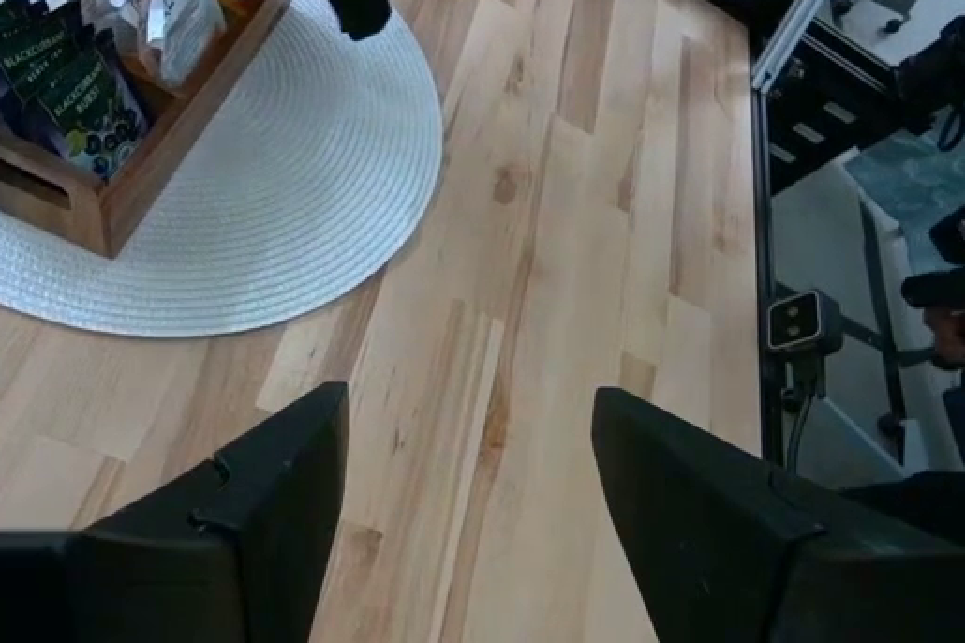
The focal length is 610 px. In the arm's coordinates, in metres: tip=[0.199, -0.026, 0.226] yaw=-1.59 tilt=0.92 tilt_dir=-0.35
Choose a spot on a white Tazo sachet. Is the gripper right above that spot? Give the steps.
White Tazo sachet: at (186, 21)
Going straight down, the gripper lands at: (267, 560)
Offset right in the image ~ -0.091 m
Offset up in the image ~ 0.253 m
Image right, in the arm's axes = (cos(yaw), sin(yaw)) = (cos(-1.59), sin(-1.59)) = (-0.019, -1.000)
Image up, in the arm's axes = (-sin(yaw), cos(yaw)) = (1.000, -0.019)
Move = offset right * image right + offset up * image up = -0.091 * (-0.019, -1.000) + 0.253 * (1.000, -0.019) = (0.255, 0.086) m
New position = tip + move = (0.199, -0.026) + (0.255, 0.086) = (0.454, 0.060) m
Distance to move = sqrt(0.255**2 + 0.086**2) = 0.269 m
Lined up (within 0.02 m)? 0.269 >= 0.02, so no
